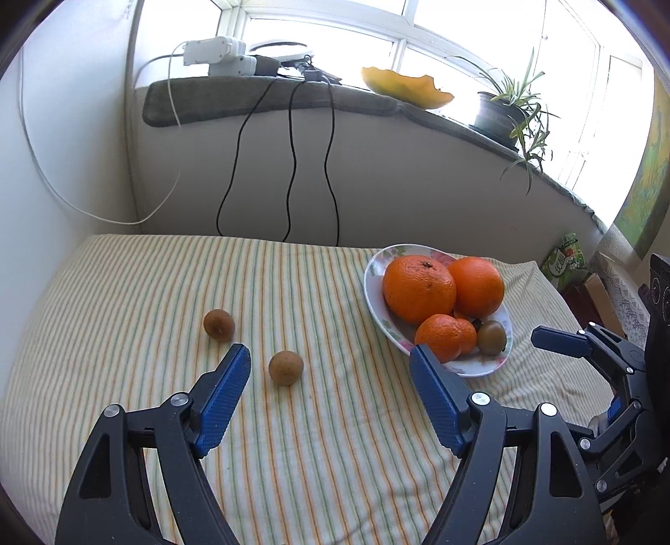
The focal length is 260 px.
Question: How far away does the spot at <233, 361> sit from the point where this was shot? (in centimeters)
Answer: The depth is 9.6 cm.

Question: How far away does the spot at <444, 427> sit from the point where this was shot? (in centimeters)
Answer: The depth is 7.0 cm.

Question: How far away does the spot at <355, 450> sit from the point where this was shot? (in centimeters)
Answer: The depth is 15.3 cm.

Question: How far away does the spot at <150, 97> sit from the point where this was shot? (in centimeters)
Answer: The depth is 25.9 cm.

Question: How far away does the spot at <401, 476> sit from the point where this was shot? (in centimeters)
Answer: The depth is 13.8 cm.

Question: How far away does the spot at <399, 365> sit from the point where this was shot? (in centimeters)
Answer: The depth is 21.5 cm.

